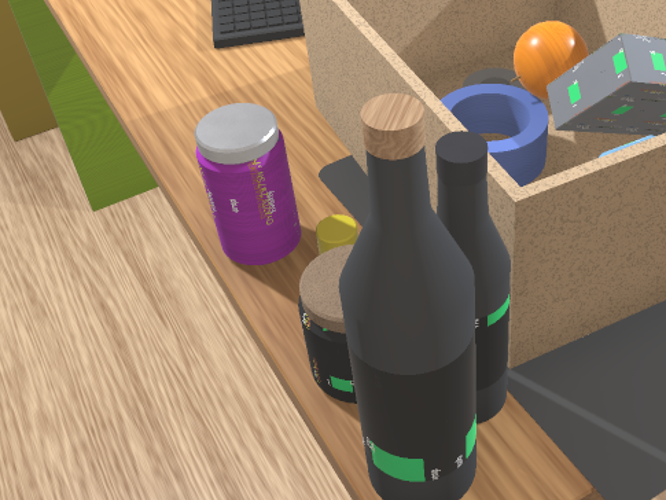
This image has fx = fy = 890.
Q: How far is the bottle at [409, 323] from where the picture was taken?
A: It's 0.467 m away.
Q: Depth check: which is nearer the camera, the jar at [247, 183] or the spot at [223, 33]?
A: The nearer one is the jar at [247, 183].
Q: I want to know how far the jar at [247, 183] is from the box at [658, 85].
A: That's roughly 0.321 m.
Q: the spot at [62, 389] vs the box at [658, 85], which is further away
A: The spot at [62, 389] is farther.
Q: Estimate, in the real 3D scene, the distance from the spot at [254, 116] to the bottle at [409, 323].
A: It's about 0.315 m.
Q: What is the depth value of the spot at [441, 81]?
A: 0.953 m or so.
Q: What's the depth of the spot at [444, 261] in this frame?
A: 0.464 m or so.
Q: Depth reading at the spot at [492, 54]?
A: The depth is 0.982 m.
